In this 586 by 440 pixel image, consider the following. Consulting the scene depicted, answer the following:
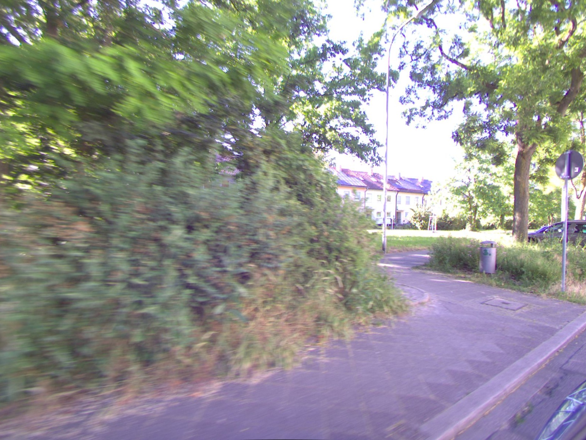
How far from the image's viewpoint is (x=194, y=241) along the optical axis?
3451 millimetres

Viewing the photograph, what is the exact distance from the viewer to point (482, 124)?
11.2 metres

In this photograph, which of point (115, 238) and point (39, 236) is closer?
point (39, 236)

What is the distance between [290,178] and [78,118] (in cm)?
303

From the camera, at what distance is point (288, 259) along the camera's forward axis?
15.0 ft

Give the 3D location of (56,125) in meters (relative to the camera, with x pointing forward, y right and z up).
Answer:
(3.21, -2.13, 0.81)

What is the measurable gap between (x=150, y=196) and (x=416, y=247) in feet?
46.0

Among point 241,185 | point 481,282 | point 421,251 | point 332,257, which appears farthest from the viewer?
point 421,251

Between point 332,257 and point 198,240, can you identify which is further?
point 332,257

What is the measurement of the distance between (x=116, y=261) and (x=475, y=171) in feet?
145

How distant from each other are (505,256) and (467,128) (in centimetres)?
428

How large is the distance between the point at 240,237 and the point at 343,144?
49.8 ft

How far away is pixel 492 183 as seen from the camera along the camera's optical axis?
137 feet

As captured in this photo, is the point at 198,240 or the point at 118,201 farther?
the point at 198,240

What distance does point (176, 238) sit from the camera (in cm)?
299

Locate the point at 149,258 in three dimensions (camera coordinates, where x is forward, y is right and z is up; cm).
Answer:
(329, -131, -34)

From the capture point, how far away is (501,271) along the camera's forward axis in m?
8.90

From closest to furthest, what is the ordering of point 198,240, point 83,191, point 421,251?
point 83,191
point 198,240
point 421,251

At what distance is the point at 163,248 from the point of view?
10.4 feet

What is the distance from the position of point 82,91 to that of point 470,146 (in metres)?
12.2

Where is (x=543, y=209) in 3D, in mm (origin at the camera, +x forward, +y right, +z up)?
(53565, 36344, 1504)

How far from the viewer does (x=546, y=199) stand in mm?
53221

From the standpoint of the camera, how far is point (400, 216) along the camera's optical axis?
213 feet
